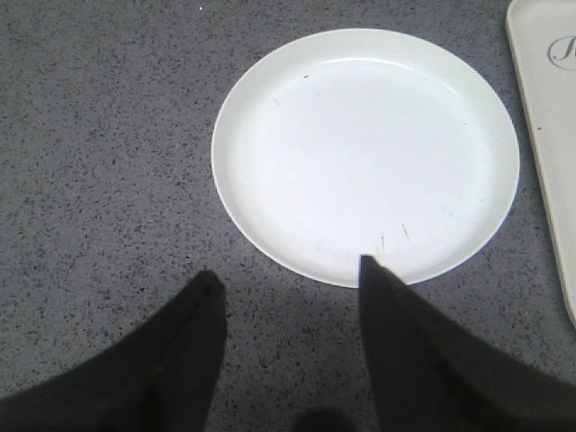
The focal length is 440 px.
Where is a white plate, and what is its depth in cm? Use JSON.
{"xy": [361, 141], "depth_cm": 29.3}
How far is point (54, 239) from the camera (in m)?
0.274
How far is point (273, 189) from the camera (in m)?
0.281
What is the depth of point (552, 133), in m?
0.287
